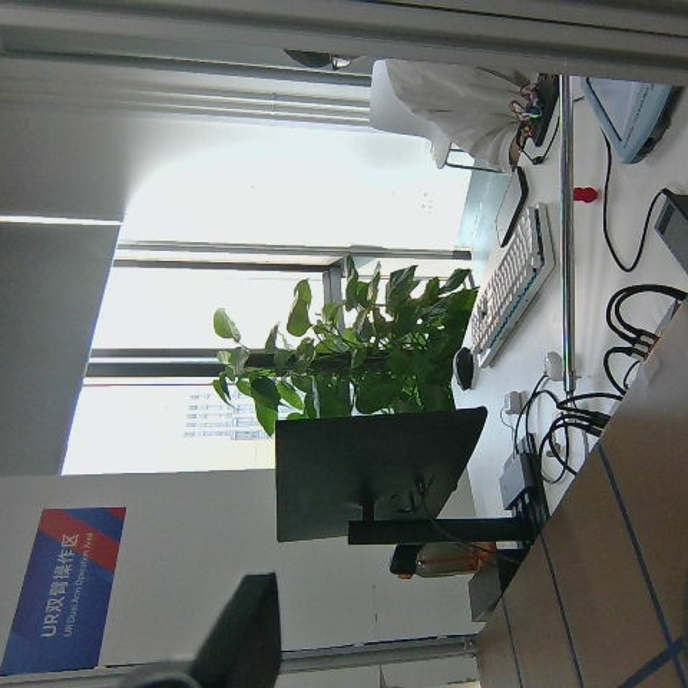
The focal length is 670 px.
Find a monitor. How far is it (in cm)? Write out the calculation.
Position in the image: (377, 473)
Opposite edges: (275, 482), (465, 470)
Apparent size = √((465 − 275)² + (482 − 470)²) = 190 px
True size ≈ 31.6 cm
Depth = focal length × true size / apparent size = 670 × 31.6 / 190 = 111.4 cm
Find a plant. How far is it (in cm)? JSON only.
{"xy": [356, 353], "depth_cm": 303.9}
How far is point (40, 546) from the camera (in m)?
2.367
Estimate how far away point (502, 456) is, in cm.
136.1
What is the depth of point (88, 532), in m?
2.435
